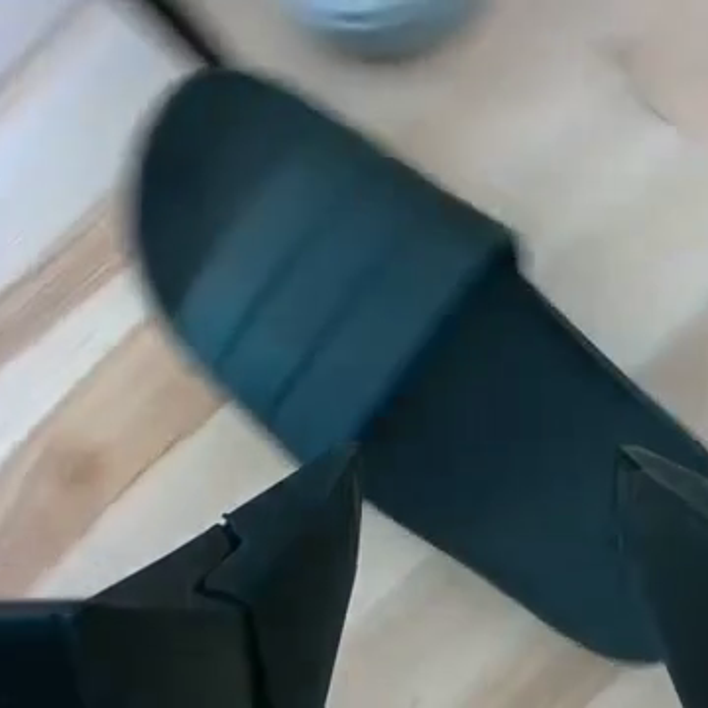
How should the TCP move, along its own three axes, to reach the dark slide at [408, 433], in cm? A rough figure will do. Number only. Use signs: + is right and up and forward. [-2, -4, 9]
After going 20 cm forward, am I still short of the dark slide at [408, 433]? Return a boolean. false
